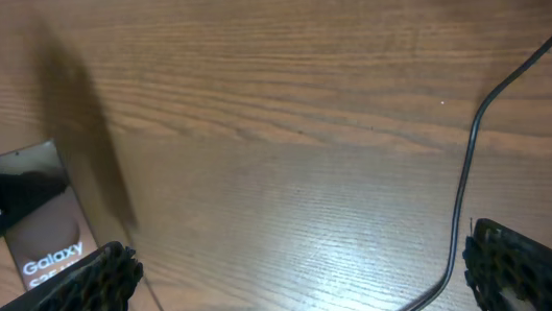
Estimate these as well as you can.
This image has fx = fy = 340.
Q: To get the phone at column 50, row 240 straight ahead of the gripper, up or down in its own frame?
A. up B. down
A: B
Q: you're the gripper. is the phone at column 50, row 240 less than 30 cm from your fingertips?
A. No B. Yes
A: A
